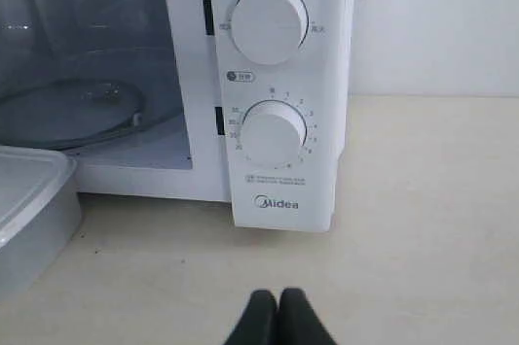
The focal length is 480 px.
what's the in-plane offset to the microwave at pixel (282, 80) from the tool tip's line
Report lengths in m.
0.004 to the right and 0.034 up
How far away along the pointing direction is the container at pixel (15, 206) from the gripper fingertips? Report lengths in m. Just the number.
0.228
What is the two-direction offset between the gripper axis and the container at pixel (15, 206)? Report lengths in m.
0.190 to the left and 0.058 down
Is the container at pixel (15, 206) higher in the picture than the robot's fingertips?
yes
